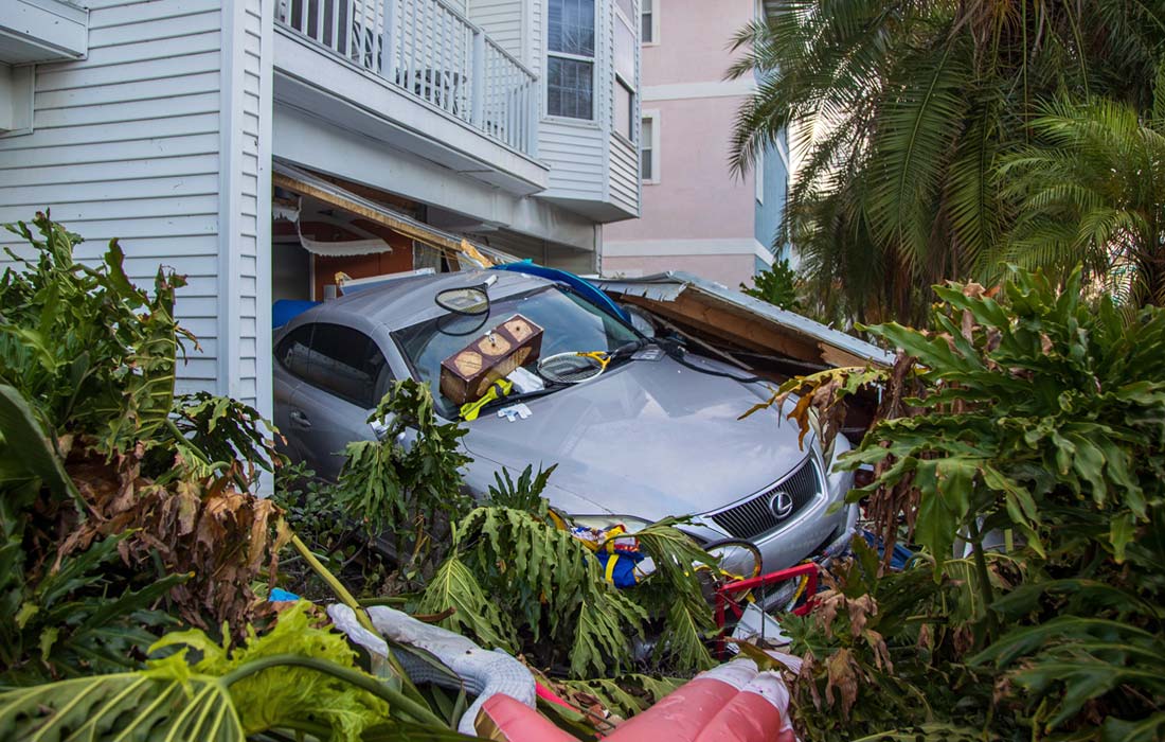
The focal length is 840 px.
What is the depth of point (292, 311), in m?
6.648
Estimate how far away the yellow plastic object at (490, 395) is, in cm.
466.8
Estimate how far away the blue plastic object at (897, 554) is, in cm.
441.0
